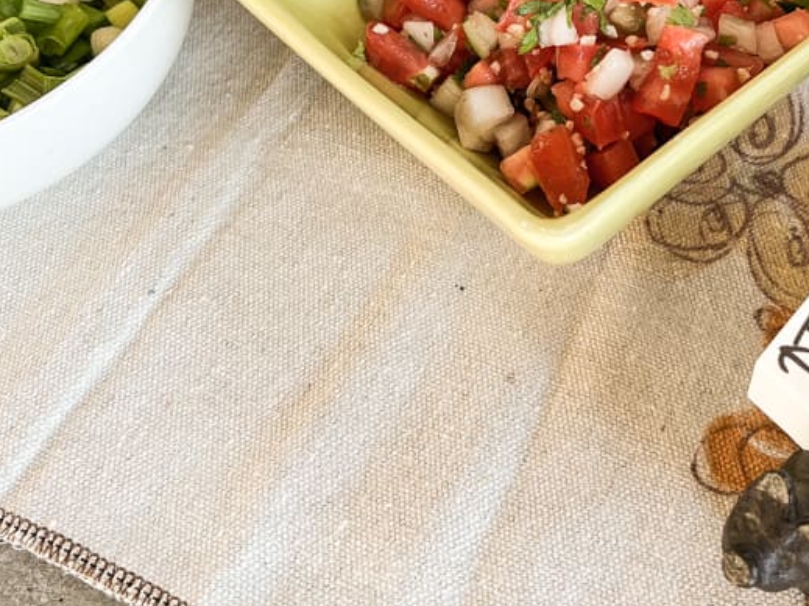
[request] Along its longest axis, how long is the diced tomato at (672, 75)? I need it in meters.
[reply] 0.022 metres.
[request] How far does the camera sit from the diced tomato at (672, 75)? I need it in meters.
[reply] 0.365 metres.
